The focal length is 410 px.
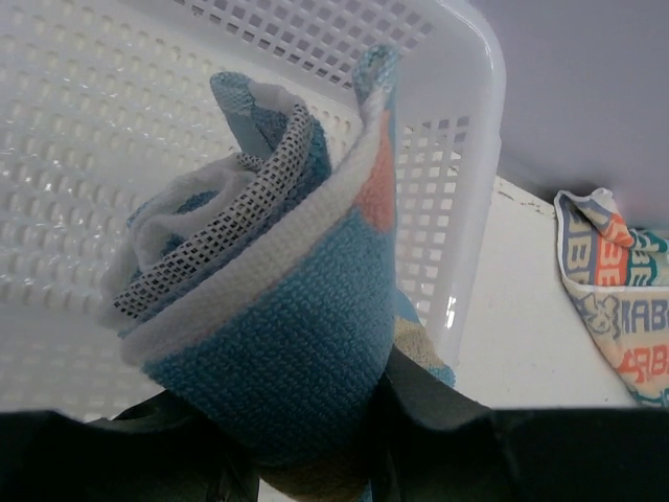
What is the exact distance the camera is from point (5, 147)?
210mm

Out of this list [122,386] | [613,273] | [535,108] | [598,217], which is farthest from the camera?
[613,273]

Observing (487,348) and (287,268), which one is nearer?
(287,268)

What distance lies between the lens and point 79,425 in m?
0.039

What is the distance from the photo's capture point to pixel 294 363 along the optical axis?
0.075 meters

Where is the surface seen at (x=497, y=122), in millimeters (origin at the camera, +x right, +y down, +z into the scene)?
(90, -76, 235)

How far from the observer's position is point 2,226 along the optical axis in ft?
0.692

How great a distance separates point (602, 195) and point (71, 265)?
44.3 centimetres

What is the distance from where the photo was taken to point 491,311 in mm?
388

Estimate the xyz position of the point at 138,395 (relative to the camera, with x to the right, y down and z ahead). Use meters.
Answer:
(-0.124, 0.087, 0.248)

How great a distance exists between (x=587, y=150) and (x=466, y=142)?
16.7cm

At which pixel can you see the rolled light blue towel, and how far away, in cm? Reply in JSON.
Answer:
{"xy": [274, 346], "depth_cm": 7.3}

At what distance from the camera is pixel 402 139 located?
0.266 m

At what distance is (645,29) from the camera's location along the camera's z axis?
0.206m

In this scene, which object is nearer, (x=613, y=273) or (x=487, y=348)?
(x=487, y=348)

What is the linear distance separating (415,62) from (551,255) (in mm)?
276

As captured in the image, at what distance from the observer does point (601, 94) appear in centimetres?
26.3

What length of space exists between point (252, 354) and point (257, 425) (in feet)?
0.057
